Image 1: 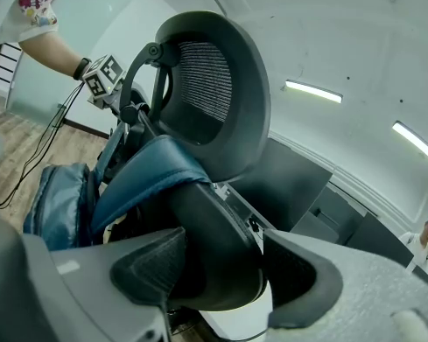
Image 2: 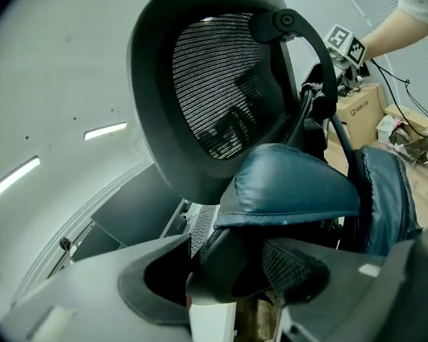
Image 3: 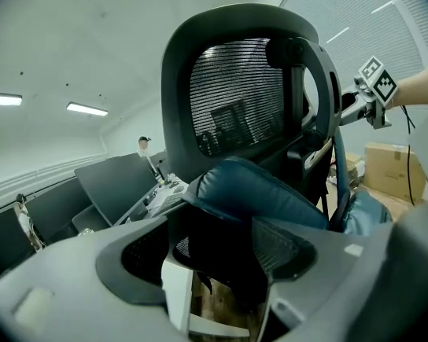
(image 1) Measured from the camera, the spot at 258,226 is 0.63 metres away.
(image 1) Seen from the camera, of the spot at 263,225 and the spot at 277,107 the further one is the spot at 277,107.
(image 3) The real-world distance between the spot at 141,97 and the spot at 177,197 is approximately 3.43 metres.
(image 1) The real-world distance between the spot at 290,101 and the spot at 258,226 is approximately 3.26 metres.
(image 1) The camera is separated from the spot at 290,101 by 2.65 metres.
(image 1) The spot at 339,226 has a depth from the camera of 0.52 metres.
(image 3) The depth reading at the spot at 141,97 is 2.65 metres.
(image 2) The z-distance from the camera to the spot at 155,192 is 0.65 metres.
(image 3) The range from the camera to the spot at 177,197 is 0.78 metres.
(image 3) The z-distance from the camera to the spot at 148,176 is 0.82 metres.
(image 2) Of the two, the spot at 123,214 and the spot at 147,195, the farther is the spot at 147,195.
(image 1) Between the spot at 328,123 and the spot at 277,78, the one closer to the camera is the spot at 328,123.
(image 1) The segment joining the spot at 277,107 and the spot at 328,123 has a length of 1.31 metres.
